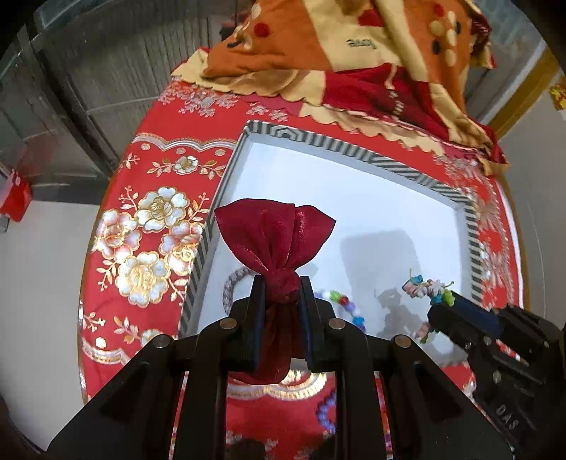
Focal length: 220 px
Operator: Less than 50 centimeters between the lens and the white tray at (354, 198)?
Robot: yes
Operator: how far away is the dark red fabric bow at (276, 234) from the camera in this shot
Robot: 11.2 centimeters, roughly.
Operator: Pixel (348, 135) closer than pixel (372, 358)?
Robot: no
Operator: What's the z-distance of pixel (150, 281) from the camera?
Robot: Somewhere near 18.5 centimeters.
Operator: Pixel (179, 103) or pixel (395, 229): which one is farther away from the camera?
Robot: That's pixel (179, 103).
